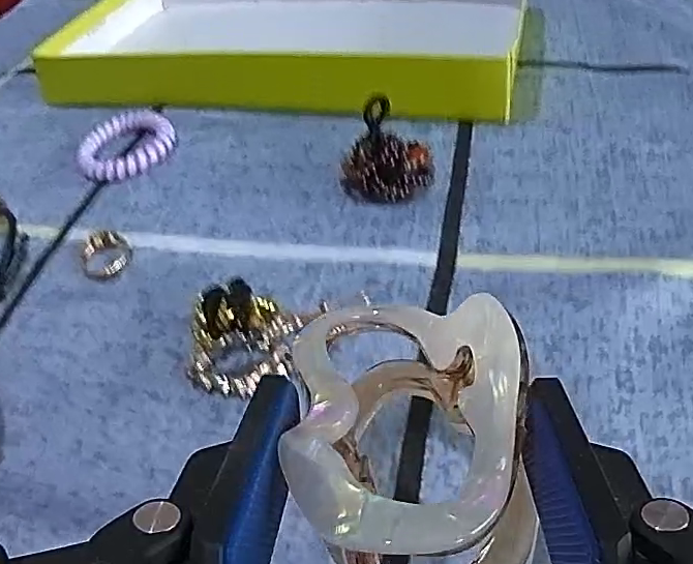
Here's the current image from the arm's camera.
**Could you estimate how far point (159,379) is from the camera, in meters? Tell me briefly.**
Around 0.199 metres.

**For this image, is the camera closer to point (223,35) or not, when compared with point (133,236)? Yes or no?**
no

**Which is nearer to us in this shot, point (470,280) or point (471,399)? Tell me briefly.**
Point (471,399), it seems.

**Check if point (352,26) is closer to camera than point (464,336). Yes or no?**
no

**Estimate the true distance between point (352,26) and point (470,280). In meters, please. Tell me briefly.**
Roughly 0.227 metres.

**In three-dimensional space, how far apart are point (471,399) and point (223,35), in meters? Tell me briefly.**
It comes to 0.340 metres.

